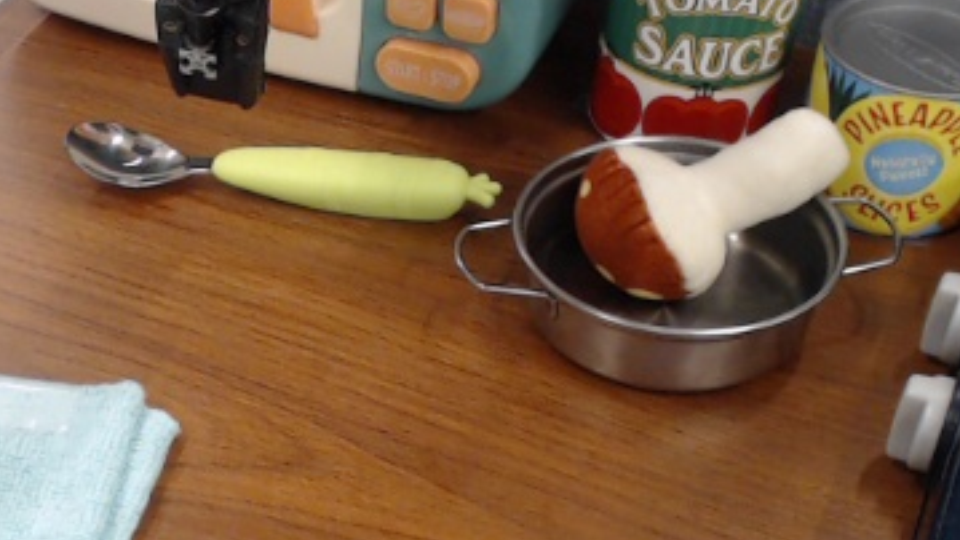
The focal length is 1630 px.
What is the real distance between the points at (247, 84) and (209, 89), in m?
0.021
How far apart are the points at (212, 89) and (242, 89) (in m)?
0.016
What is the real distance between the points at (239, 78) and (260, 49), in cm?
2.2
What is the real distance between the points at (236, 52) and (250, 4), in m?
0.015
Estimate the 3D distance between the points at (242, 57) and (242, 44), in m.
0.006
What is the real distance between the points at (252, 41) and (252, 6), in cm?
1.0
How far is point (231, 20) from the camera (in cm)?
44.2
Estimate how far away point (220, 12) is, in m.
0.440
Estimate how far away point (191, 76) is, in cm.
48.3
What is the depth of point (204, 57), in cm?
44.4
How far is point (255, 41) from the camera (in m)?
0.450
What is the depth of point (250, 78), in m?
0.467
